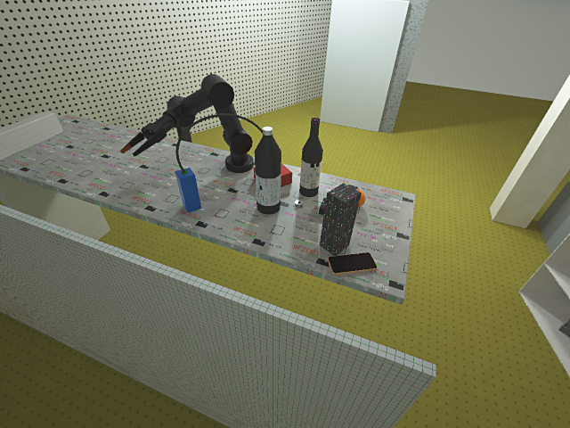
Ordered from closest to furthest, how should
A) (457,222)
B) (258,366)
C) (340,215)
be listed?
(258,366) → (340,215) → (457,222)

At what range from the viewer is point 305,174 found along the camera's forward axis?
3.688ft

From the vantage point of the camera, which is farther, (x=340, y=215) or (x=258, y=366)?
(x=340, y=215)

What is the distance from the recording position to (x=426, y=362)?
484mm

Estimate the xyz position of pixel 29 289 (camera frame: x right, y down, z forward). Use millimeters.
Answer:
(-899, 265, 1062)

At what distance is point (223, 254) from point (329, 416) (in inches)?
50.03

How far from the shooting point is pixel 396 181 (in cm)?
255.4

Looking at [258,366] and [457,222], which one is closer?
[258,366]

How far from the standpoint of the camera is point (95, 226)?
6.214ft

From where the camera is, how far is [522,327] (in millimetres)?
1552

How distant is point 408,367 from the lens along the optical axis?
0.480 m

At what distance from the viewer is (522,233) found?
2.101m

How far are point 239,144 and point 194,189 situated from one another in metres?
0.292

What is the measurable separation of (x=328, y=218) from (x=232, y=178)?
1.766ft

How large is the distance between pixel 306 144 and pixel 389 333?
1.050 meters

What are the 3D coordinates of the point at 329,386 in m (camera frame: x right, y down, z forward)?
(0.092, 0.360, 0.629)

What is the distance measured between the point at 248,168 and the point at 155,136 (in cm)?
38.6

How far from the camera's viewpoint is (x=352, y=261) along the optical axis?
927 millimetres

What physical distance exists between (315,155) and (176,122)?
58.1 cm

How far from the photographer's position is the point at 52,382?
129.8 centimetres

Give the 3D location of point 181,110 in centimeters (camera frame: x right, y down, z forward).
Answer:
(-41.3, -41.3, 120.0)

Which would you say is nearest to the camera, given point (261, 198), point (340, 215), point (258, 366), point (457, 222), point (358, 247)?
point (258, 366)

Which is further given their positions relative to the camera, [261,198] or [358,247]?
[261,198]
